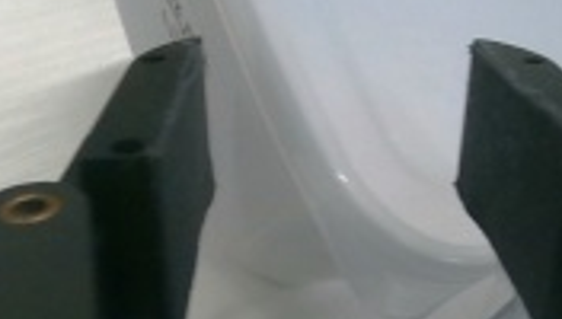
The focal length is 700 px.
Input: What is the true 3D distance from the point at x=515, y=186 to the point at x=132, y=244?
Output: 2.1 inches
Input: How distant is the point at x=138, y=224 from the point at x=84, y=269?
Output: 0.7 inches
Input: For this image, determine the depth of the point at x=158, y=295.
Output: 3.7 inches
